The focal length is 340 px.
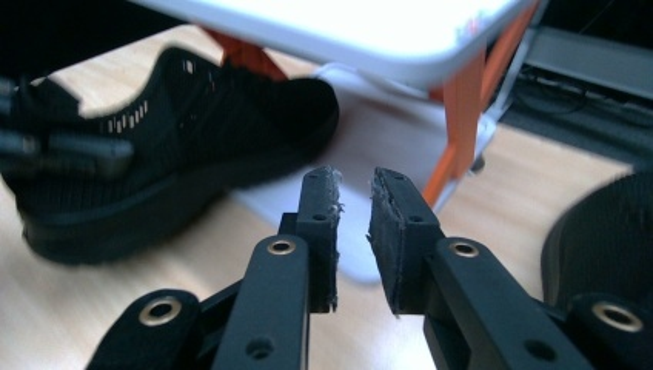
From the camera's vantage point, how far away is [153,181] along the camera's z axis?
0.695 ft

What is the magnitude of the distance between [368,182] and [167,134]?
0.17 m

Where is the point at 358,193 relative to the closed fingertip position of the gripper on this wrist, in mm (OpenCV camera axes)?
(20, 1, 184)

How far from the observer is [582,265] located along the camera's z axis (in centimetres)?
20.2

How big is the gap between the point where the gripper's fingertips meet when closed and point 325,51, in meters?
0.07

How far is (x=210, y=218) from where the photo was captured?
0.29m

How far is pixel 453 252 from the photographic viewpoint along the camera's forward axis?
7.0cm

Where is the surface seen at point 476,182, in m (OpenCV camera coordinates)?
(0.145, -0.002, 0.321)

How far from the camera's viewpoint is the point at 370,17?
154mm

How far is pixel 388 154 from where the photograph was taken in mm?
335

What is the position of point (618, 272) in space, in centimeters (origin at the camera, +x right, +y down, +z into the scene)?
(16.0, 4.8, 18.2)

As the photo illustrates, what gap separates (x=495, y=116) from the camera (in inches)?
59.35

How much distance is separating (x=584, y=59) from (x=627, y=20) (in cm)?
21.3

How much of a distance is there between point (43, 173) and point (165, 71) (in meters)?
0.09

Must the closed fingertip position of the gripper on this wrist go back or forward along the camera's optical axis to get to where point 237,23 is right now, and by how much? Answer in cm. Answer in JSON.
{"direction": "forward", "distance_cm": 5.4}

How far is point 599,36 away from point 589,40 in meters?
0.18

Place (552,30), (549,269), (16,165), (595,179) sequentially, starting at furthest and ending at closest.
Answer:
(552,30) > (595,179) > (549,269) > (16,165)

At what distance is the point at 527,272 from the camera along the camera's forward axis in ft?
0.83

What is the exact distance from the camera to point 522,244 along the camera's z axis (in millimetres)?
271

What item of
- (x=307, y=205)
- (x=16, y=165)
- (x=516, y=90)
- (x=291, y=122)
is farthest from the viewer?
(x=516, y=90)

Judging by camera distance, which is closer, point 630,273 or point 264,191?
point 630,273

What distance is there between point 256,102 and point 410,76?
16.4cm

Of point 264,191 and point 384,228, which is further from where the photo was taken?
point 264,191

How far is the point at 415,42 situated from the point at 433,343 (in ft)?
0.36

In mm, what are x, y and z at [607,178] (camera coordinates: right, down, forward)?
(278, -7, 327)

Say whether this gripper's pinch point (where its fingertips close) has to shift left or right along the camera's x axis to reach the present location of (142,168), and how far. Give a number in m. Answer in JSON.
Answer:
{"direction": "left", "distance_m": 0.123}
